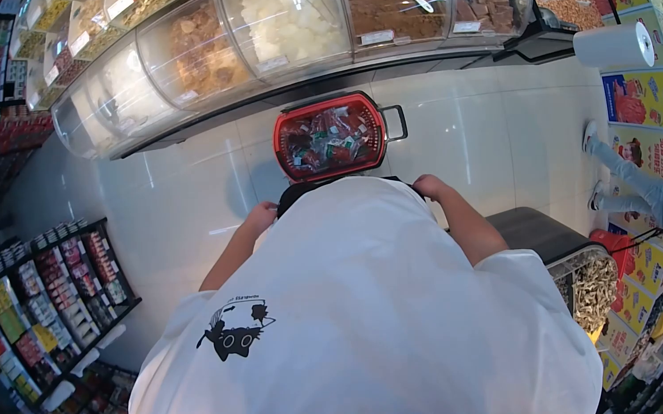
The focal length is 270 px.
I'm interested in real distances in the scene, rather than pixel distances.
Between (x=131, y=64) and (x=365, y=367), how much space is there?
108.9cm

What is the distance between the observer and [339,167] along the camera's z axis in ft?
3.773

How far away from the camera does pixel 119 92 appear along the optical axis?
731 millimetres

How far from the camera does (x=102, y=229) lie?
65.98 inches

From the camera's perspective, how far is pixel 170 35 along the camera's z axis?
0.701m

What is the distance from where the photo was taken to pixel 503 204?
1.477m

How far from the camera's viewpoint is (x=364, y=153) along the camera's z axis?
1.161 m

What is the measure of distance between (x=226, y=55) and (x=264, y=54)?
147 mm

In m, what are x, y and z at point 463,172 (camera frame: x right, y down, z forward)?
(0.764, -0.194, 1.437)

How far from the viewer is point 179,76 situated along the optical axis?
767 mm

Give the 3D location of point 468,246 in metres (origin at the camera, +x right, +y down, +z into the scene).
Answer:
(0.223, 0.065, 0.403)

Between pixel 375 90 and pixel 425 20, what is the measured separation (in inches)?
27.42

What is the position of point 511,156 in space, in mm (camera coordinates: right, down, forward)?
(1093, -299, 1376)

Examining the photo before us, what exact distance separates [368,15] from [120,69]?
896mm

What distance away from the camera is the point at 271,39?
729 millimetres

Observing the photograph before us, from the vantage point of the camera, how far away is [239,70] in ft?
2.632

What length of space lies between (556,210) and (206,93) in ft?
6.966

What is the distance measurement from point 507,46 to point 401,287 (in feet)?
3.370
